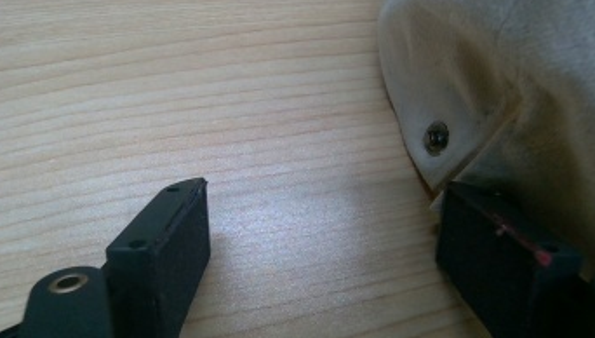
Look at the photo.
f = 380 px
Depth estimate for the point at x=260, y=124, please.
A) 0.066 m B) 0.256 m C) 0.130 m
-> C) 0.130 m
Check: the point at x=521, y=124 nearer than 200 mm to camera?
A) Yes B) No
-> A) Yes
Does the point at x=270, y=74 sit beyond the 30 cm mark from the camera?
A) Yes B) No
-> B) No
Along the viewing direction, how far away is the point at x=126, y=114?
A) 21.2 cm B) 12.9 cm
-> B) 12.9 cm
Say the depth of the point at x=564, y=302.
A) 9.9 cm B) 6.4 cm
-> B) 6.4 cm
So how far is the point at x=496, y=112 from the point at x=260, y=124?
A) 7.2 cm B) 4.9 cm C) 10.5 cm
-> A) 7.2 cm
